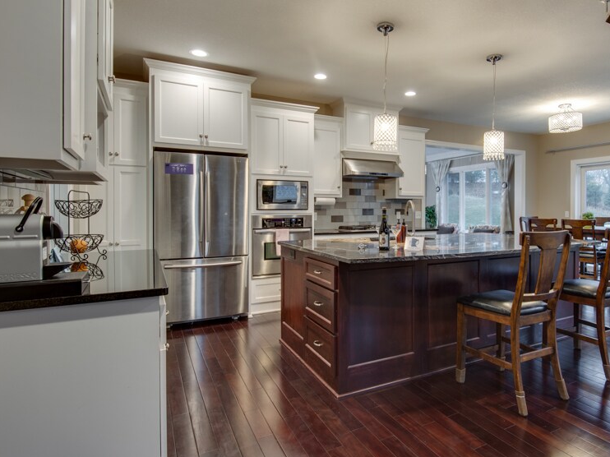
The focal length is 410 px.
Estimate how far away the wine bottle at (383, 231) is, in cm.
285.8
